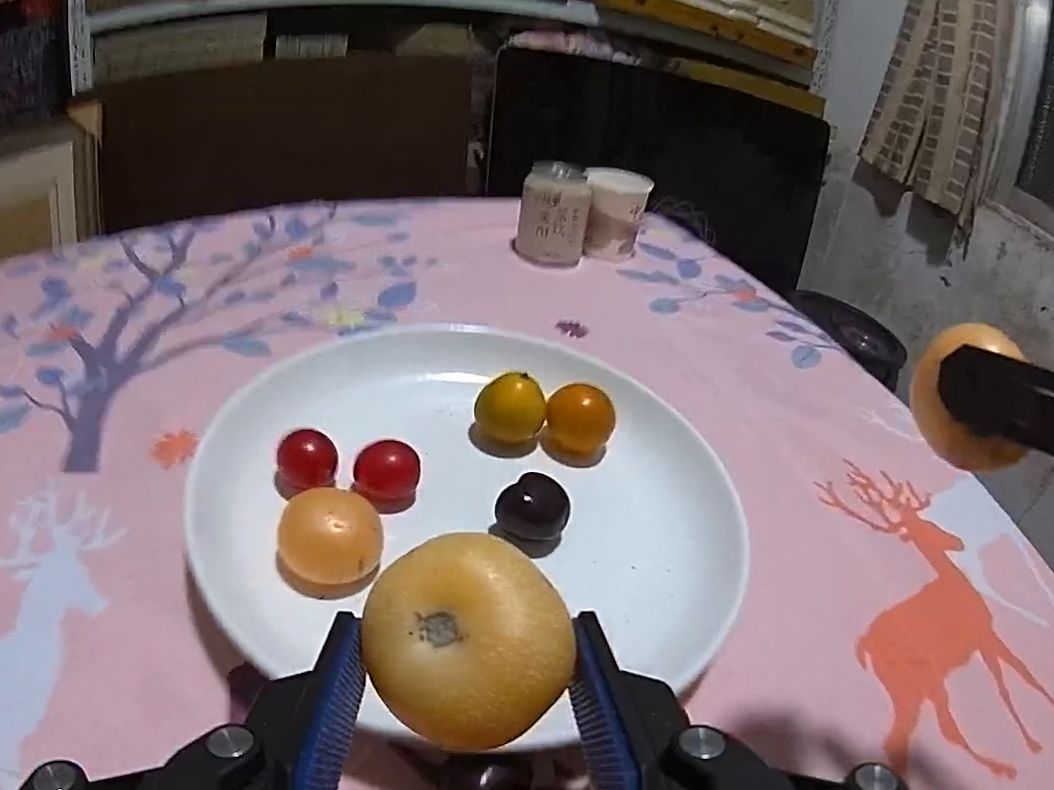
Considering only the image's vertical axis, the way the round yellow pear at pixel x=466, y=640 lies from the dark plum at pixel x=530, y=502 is down.
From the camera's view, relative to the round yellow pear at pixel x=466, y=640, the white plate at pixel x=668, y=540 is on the right.
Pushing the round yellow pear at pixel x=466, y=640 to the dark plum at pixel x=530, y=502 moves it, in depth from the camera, farther
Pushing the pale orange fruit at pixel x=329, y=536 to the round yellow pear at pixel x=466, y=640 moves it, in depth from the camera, closer
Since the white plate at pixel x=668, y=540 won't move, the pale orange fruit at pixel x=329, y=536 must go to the right in the image to meet it.
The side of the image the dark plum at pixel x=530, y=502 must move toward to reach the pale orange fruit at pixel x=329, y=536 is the left.
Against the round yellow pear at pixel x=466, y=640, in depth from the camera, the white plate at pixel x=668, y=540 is farther.
